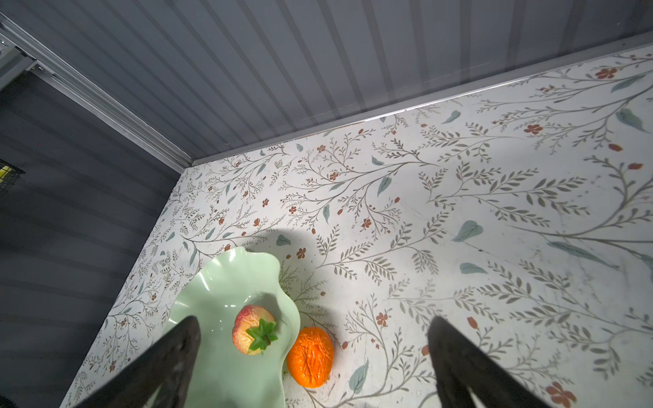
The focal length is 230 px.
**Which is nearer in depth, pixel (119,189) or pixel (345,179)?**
Pixel (345,179) is the nearer one.

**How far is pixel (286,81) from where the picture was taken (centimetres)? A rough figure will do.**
I'd estimate 44 cm.

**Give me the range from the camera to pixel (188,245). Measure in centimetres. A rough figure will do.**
I'd say 50 cm.

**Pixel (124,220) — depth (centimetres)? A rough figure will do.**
It's roughly 62 cm from the lens.

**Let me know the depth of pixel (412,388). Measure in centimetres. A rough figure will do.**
Approximately 21 cm.

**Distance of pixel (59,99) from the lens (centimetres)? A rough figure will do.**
It's roughly 53 cm from the lens.

